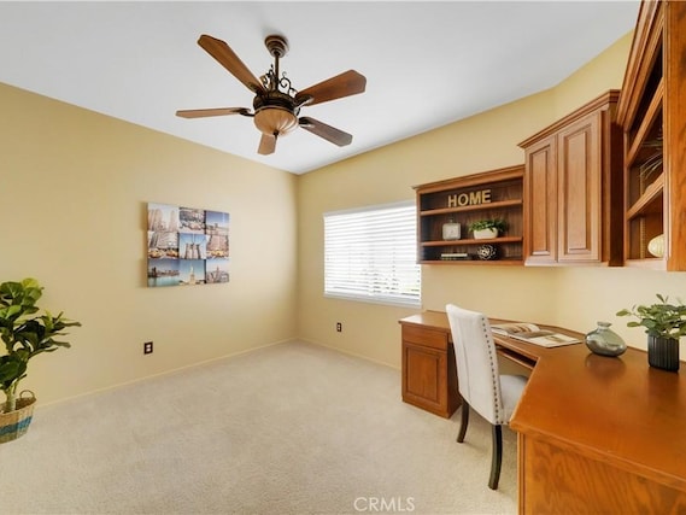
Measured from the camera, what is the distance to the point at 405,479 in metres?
1.67

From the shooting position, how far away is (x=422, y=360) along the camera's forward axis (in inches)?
95.8

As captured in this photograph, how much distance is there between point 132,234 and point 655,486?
3.72 m

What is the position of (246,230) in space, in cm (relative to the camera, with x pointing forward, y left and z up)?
(379, 137, 37)

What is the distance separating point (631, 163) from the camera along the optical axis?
5.25ft

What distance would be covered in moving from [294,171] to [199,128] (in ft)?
5.46

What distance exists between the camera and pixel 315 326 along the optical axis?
425 cm

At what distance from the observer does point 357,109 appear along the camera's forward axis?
2.61 metres

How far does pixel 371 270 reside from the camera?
3.68 meters

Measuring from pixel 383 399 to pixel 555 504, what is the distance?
182 centimetres

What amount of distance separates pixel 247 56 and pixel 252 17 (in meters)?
0.31

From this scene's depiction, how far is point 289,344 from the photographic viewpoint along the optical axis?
418 centimetres

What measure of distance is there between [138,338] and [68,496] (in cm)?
158

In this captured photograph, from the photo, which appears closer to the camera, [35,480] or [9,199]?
[35,480]

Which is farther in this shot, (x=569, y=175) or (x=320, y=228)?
(x=320, y=228)

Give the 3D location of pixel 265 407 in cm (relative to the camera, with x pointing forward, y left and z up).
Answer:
(240, 70, -133)

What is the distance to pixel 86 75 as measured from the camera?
202cm

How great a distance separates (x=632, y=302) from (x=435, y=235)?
1577 mm

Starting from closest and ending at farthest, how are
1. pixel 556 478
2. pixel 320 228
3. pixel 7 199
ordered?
pixel 556 478 < pixel 7 199 < pixel 320 228

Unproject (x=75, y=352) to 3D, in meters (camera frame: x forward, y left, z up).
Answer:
(2.40, 2.49, -0.88)

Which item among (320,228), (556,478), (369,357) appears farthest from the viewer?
(320,228)

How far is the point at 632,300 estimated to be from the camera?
1.82 m

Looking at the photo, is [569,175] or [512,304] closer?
[569,175]
